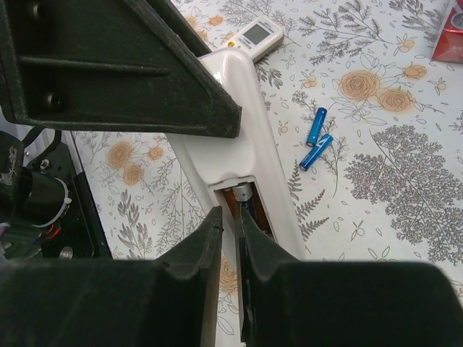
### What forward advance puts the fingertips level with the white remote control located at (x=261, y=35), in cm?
27.4 cm.

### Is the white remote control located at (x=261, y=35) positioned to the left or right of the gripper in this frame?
Right.

